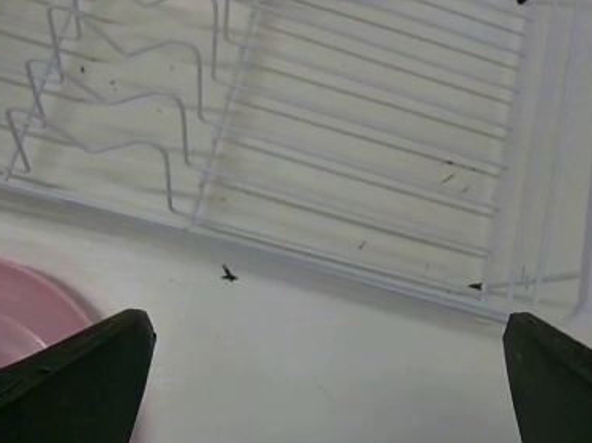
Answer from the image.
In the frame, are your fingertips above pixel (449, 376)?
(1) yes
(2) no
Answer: (1) yes
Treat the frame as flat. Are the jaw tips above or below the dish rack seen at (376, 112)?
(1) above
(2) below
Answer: (2) below
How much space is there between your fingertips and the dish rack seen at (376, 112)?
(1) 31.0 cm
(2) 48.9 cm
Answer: (1) 31.0 cm
